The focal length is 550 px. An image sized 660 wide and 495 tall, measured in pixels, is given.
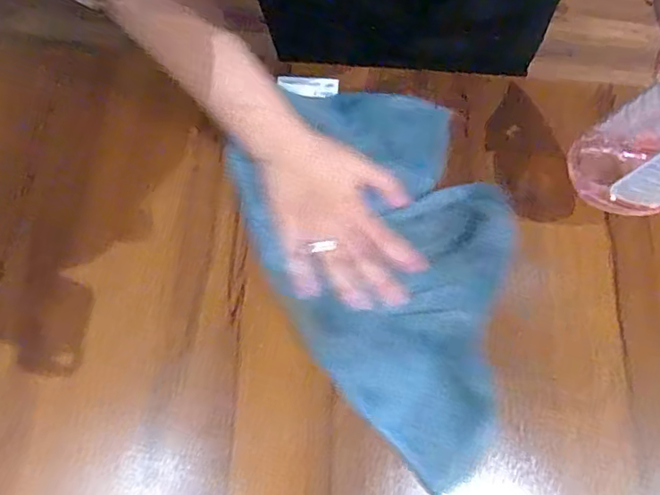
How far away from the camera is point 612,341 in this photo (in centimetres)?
47.8

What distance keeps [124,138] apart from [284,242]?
0.637 feet

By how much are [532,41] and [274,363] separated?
0.521 m

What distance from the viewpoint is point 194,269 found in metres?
0.487

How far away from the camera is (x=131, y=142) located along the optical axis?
0.524 meters

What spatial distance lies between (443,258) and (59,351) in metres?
0.331

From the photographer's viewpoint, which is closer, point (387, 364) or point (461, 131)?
point (387, 364)

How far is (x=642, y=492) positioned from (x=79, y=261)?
0.504 metres

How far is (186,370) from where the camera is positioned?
45.5 cm

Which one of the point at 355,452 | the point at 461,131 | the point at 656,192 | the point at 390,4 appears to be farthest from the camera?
the point at 390,4

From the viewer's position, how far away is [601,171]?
428mm

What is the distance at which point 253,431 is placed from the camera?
1.450 feet

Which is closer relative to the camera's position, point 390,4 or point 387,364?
point 387,364

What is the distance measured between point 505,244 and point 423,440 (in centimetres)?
17.9

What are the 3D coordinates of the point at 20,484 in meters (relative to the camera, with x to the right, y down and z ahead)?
(-0.236, 0.181, 0.423)

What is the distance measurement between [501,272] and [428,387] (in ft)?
0.382

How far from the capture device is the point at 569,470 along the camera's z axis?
1.427 feet

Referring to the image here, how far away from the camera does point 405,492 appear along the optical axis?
1.417ft

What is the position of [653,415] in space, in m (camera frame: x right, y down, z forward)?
(0.270, 0.140, 0.459)

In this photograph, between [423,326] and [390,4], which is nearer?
[423,326]

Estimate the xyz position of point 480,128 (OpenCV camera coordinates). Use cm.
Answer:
(15.1, -12.0, 54.9)

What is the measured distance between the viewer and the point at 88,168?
0.522m

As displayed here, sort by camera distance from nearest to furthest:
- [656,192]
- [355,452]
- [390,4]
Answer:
[656,192], [355,452], [390,4]
